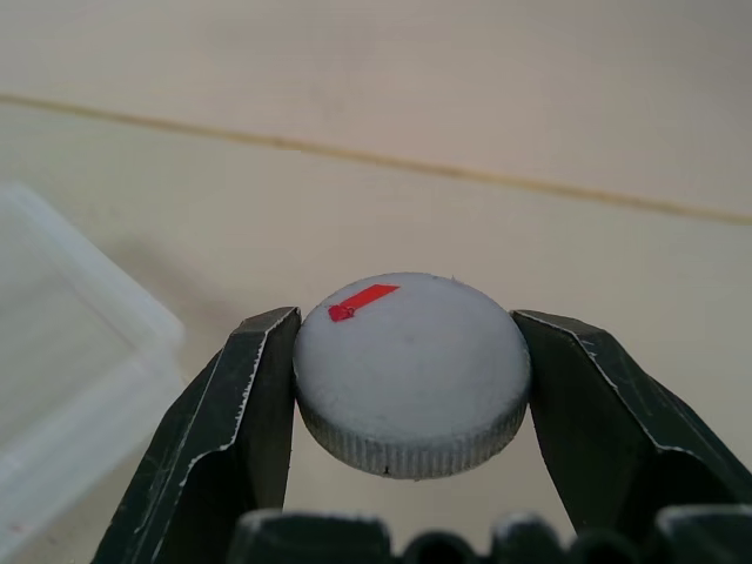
What's the minimum gripper opening that fits around the lid (inches)?
Approx. 1.7 inches
How far from the camera would you say the lid is (inches)?
Approx. 3.3 inches
